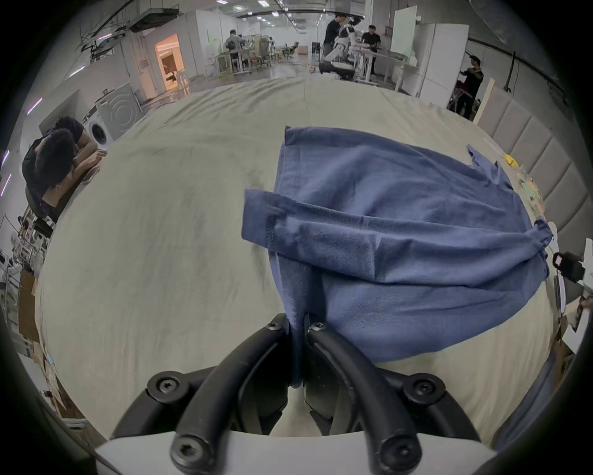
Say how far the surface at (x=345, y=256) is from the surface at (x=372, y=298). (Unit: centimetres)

~4.1 centimetres

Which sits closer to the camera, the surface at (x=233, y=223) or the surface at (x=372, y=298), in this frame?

the surface at (x=372, y=298)

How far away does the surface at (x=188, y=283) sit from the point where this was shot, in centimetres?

~14.7 centimetres

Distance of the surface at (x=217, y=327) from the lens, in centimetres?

~12.9 centimetres

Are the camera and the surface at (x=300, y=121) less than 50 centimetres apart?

yes

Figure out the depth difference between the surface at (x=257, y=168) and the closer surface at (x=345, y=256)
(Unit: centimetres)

~8.6 centimetres

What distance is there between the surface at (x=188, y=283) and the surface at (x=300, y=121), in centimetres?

~33.4 centimetres

